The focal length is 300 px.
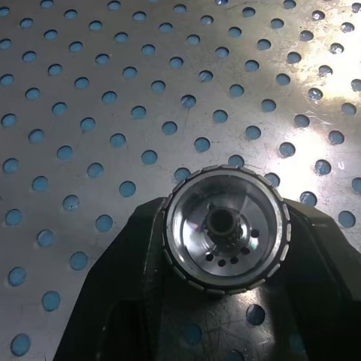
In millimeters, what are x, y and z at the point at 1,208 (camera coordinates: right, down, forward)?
(-71, 11, 118)

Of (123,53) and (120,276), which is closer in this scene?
(120,276)

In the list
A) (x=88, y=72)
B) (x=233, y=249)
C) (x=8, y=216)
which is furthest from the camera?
(x=88, y=72)

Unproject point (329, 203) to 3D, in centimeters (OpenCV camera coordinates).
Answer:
(5.8, 0.9, 11.2)

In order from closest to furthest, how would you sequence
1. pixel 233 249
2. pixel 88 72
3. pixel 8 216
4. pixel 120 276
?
pixel 120 276 < pixel 233 249 < pixel 8 216 < pixel 88 72

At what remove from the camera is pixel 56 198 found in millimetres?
119

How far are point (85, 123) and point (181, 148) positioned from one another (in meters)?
0.044

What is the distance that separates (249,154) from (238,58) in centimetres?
5.2

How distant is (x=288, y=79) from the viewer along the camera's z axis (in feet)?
0.445

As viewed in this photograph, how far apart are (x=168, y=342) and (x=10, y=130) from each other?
110mm

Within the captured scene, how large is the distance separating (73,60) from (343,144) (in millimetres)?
131

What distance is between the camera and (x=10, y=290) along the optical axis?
0.106 metres

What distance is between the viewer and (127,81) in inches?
5.46

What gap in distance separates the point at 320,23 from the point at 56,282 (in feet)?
0.559

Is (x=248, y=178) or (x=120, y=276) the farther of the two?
(x=248, y=178)

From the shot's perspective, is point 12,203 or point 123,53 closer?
point 12,203

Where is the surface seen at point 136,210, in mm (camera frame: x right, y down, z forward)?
(-14, 10, 95)

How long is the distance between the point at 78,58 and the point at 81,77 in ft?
0.037

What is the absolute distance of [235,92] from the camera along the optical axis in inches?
5.30

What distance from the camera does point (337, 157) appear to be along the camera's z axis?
120 millimetres

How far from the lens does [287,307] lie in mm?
96

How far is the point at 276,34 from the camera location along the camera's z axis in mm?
146

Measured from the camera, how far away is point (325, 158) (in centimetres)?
12.0
